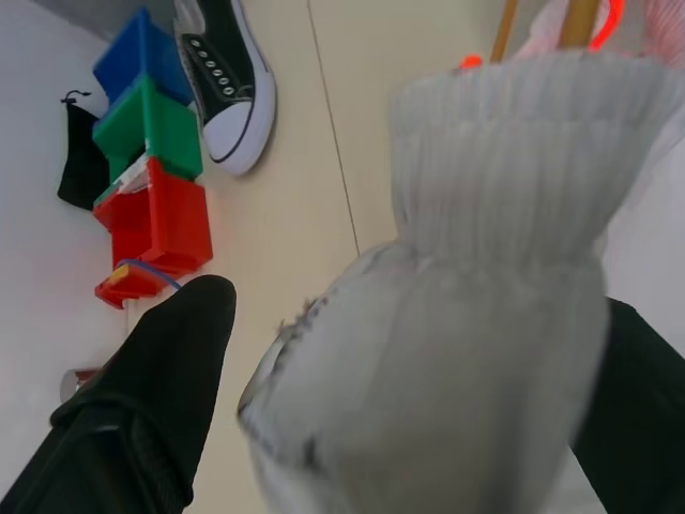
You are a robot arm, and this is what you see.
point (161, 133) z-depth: 47.2 centimeters
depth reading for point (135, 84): 49.7 centimeters
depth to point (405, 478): 6.7 centimeters
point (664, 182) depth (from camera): 22.6 centimeters
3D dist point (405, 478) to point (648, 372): 4.2 centimeters
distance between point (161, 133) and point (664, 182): 46.2 centimeters
